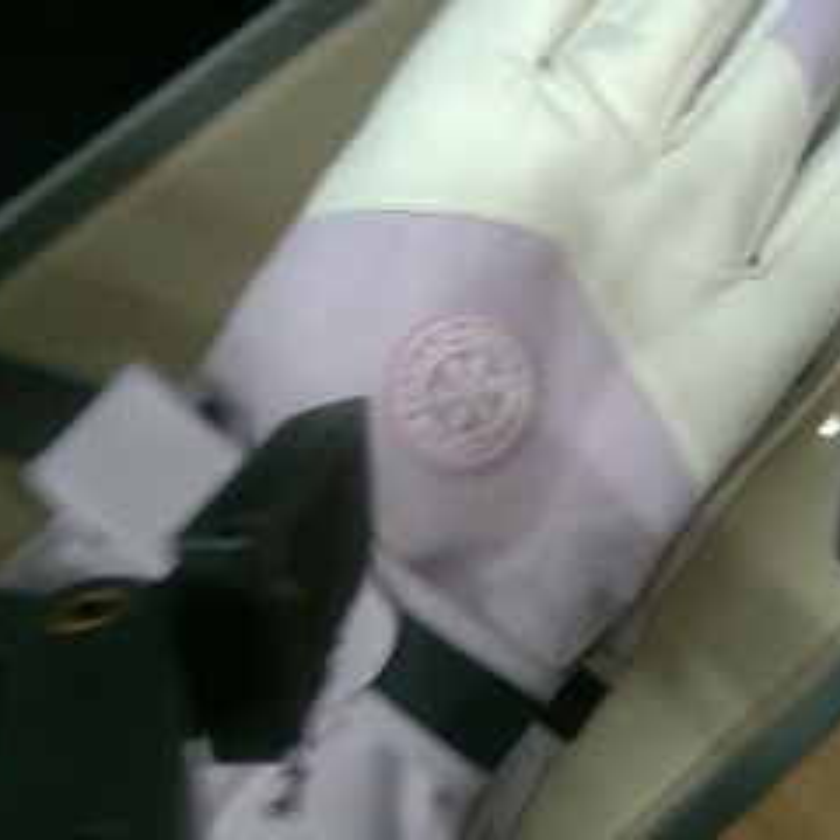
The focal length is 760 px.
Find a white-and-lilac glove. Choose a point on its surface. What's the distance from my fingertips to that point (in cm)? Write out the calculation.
Where the fingertips would meet: pixel (593, 477), depth ≈ 11.2 cm
White-and-lilac glove: pixel (575, 260), depth ≈ 14.8 cm
Forward = object depth − fingertip depth = 14.8 − 11.2 = 3.6 cm
Right of the fingertips ≈ -0.1 cm
Down from the fingertips ≈ -4.0 cm
Total distance = √(forward² + right² + down²) = √(3.6² + (-0.1)² + (-4.0)²) = 5.4 cm
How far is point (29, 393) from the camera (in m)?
0.143
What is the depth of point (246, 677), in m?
0.068
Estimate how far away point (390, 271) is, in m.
0.145
